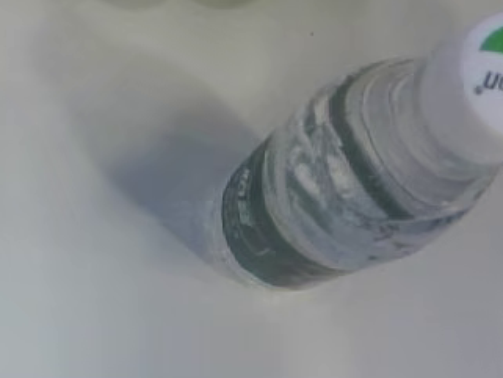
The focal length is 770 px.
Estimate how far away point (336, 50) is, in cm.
35.2
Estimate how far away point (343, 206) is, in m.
0.22
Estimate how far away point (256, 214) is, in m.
0.26
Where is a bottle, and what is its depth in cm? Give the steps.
Position in the image: (397, 148)
Edges: (338, 81), (451, 223)
Apparent size = √((451 - 338)² + (223 - 81)²) = 181 px
Physical size ≈ 5.0 cm
Depth = focal length · physical size / apparent size = 770 · 5.0 / 181 = 21.3 cm
